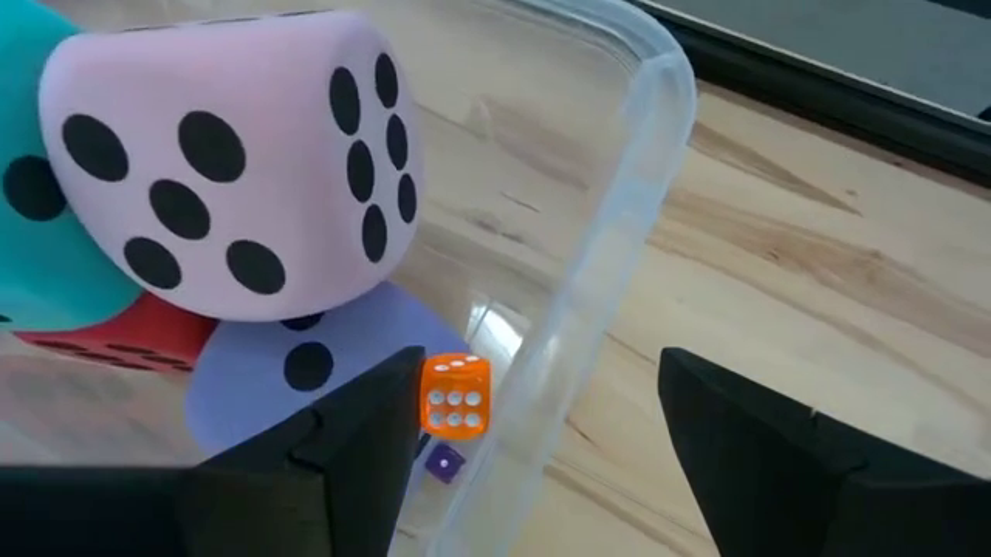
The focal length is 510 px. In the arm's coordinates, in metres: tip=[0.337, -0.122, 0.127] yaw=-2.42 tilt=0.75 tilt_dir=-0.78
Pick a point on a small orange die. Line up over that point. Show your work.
Small orange die: pixel (456, 392)
Going straight down, the gripper lands at: (537, 429)
Gap right in the image ≈ -0.017 m
Gap up in the image ≈ -0.007 m, ignoring height (the point only appears above the landing spot because of the viewpoint)
Image right, in the arm's axes = (cos(yaw), sin(yaw)) = (cos(-2.42), sin(-2.42)) = (-0.751, -0.661)
Image up, in the arm's axes = (-sin(yaw), cos(yaw)) = (0.661, -0.751)
Move = gap right × image right + gap up × image up = -0.017 × (-0.751, -0.661) + (-0.007) × (0.661, -0.751) = (0.008, 0.016) m
New position = tip + move = (0.337, -0.122) + (0.008, 0.016) = (0.345, -0.106) m
Distance to move = √(0.008² + 0.016²) = 0.018 m
Already lined up (within 0.02 m)? 0.018 < 0.02, so yes
